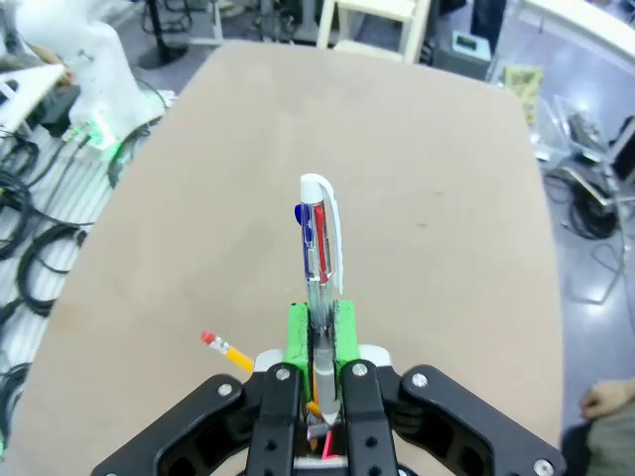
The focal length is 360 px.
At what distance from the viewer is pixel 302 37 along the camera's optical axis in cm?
210.9

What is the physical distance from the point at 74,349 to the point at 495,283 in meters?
0.48

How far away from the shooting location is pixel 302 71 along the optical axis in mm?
569

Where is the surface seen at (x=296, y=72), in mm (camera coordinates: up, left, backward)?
(298, 38, -569)

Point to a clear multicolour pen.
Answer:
[319, 243]

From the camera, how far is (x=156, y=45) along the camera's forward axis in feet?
7.34

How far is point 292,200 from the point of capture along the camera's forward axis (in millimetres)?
425

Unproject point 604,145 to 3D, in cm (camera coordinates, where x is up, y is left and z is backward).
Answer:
(60.6, -171.4, -160.0)

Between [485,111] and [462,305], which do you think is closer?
[462,305]

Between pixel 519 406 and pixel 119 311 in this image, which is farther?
pixel 119 311

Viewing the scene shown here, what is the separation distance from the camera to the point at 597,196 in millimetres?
1410

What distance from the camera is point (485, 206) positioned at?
0.43 meters

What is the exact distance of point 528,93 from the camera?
5.593 ft

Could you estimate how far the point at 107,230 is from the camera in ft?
1.31

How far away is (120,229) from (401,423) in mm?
414

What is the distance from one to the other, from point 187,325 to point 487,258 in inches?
13.52

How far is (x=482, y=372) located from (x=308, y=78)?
19.95 inches

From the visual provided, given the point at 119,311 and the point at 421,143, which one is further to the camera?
the point at 421,143
